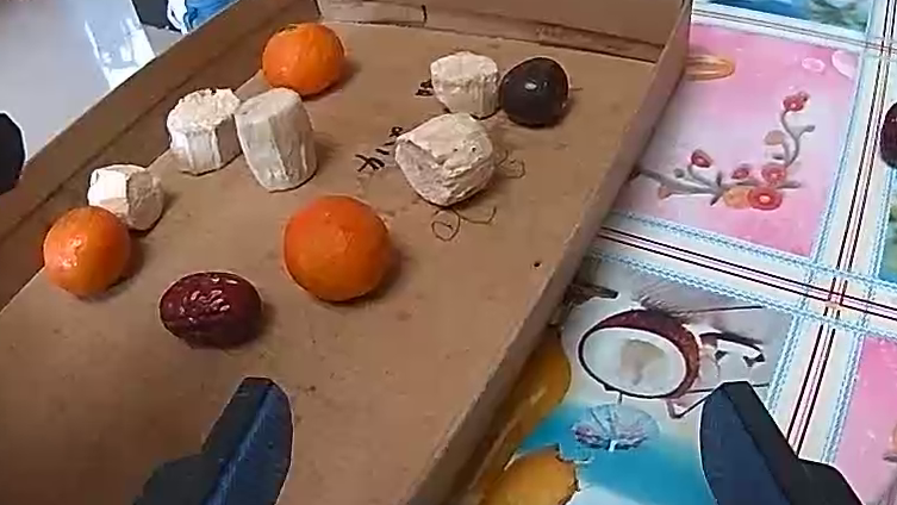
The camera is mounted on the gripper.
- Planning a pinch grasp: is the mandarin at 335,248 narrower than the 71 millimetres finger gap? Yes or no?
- yes
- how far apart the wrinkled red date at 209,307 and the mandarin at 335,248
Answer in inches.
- approximately 1.6 inches
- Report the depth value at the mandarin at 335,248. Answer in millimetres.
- approximately 203 millimetres
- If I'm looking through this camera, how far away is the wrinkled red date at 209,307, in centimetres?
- approximately 19.9 centimetres
